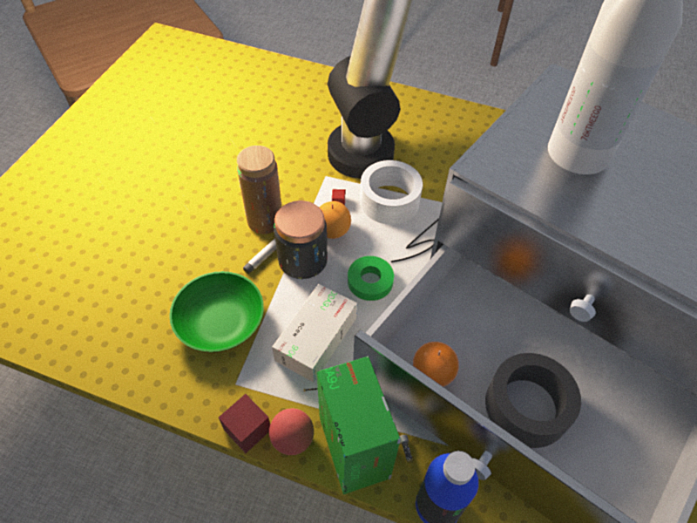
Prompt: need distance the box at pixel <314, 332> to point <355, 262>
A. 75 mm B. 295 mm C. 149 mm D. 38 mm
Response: C

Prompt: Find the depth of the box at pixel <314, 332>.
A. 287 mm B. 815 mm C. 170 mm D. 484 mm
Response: B

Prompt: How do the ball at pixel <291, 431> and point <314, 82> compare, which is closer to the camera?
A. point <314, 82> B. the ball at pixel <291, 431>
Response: B

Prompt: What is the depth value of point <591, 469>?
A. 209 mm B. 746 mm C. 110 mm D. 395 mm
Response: B

